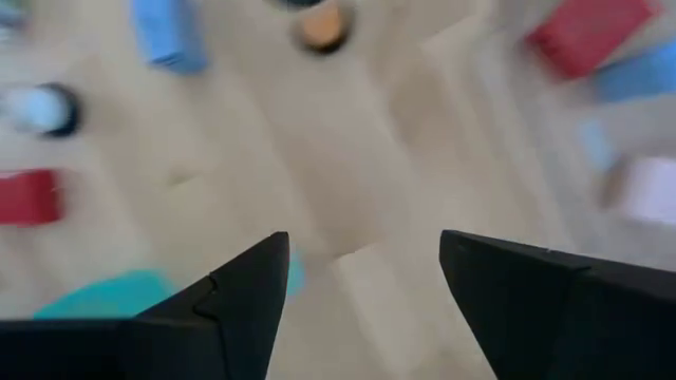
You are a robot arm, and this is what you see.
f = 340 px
- To get to the red block at pixel (29, 190) in this view, which way must the blue plug block at pixel (165, 17) slide, left or right?
- left
- Say the robot moves its gripper 20 cm forward in the direction it's pointing. Would the fingertips end up past where they'd be level with the red block at pixel (29, 190)?
- yep
- As seen in this image, should the gripper go up or down to move toward the blue plug block at pixel (165, 17)?
- up
- Quick check: if the gripper pushes 30 cm straight ahead, do the fingertips stop short of the blue plug block at pixel (165, 17)?
- nope
